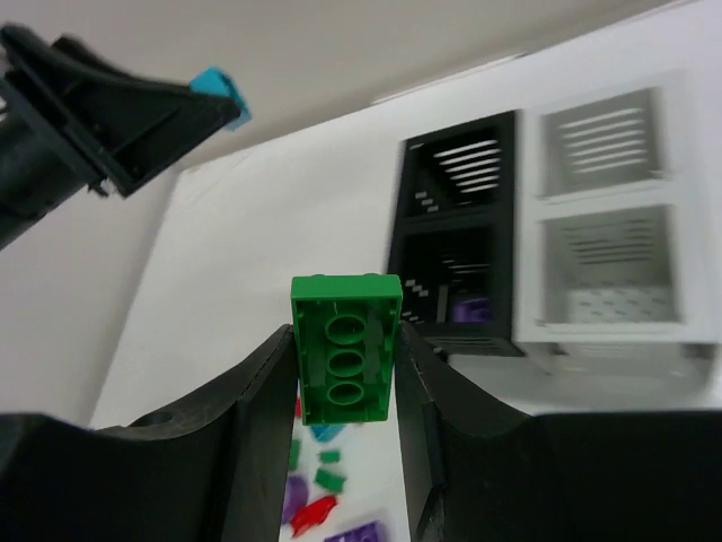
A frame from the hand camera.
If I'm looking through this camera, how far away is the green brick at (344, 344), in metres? 0.136
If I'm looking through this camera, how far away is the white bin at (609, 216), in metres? 0.287
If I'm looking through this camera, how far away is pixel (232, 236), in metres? 0.752
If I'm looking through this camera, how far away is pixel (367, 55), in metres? 0.616
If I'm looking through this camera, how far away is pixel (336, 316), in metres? 0.130
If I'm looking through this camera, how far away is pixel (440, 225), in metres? 0.353
